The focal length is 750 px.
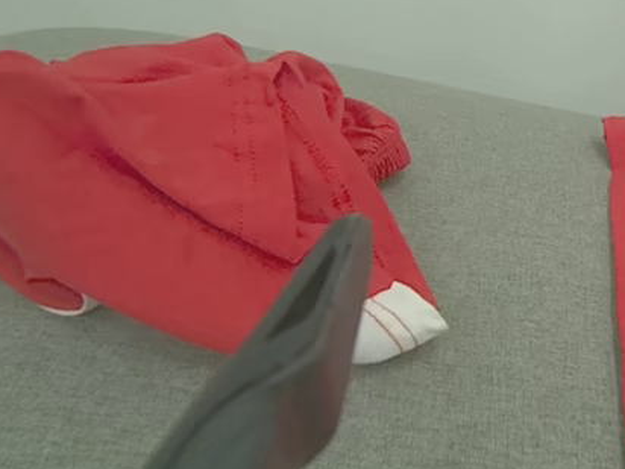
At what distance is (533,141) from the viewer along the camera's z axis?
386mm

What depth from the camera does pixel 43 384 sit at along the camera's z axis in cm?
25.6

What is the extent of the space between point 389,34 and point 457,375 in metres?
0.424

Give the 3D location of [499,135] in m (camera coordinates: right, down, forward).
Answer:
(0.098, -0.052, 0.390)

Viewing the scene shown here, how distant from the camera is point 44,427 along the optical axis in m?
0.244

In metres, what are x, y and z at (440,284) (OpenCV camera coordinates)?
(0.048, 0.020, 0.284)

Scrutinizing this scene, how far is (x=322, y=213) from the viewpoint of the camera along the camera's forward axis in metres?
0.280

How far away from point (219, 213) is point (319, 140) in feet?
0.169

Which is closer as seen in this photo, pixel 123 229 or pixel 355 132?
pixel 123 229

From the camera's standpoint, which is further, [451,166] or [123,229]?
[451,166]

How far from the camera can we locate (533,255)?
29.9cm

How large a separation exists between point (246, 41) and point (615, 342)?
18.65 inches

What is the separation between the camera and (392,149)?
333 mm

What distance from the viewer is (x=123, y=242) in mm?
243

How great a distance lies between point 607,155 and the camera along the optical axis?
37.9 centimetres

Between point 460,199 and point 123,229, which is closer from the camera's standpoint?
point 123,229

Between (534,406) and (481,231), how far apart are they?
0.300ft

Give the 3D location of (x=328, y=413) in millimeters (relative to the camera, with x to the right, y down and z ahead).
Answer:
(2, 20, 89)

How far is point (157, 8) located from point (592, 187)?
0.442 meters

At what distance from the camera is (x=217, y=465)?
0.246ft

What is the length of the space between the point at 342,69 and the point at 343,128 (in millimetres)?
158
